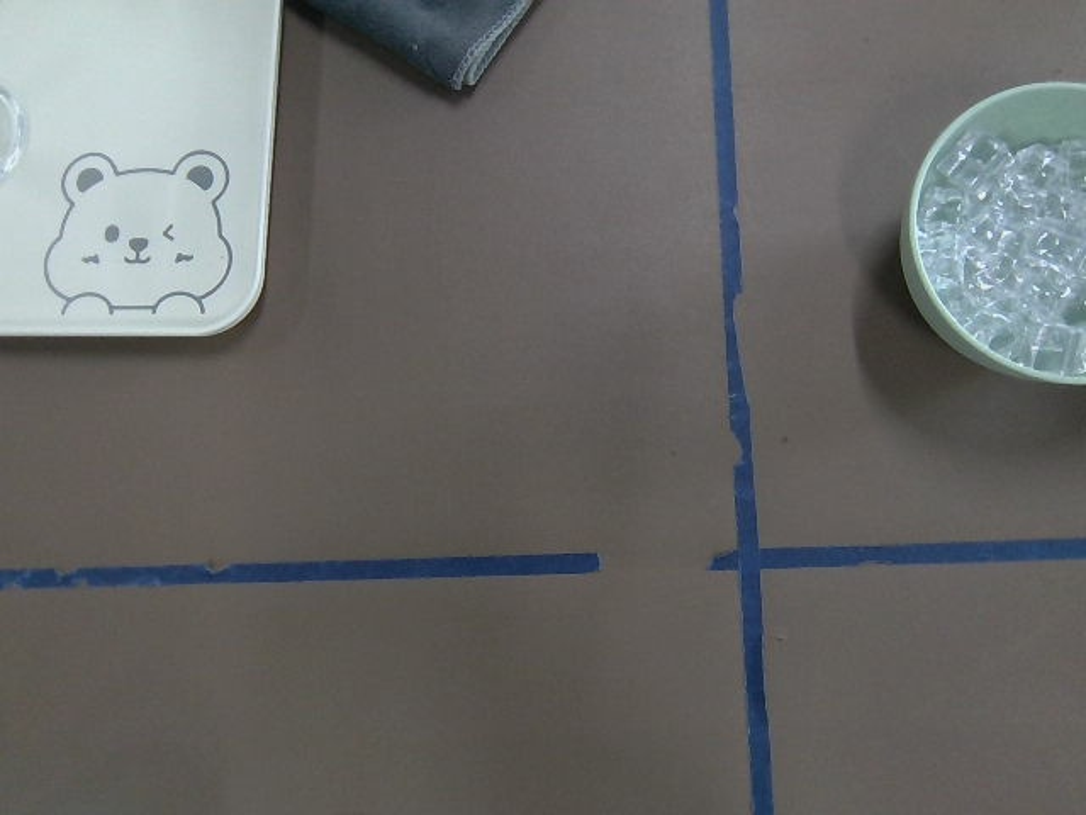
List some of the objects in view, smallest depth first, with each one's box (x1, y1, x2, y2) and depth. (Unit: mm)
1. light green bowl: [901, 83, 1086, 385]; 352 mm
2. blue tape strip: [711, 538, 1086, 572]; 373 mm
3. blue tape strip: [709, 0, 774, 815]; 384 mm
4. blue tape strip: [0, 554, 602, 591]; 385 mm
5. white bear tray: [0, 0, 282, 334]; 428 mm
6. clear round object: [0, 85, 27, 182]; 432 mm

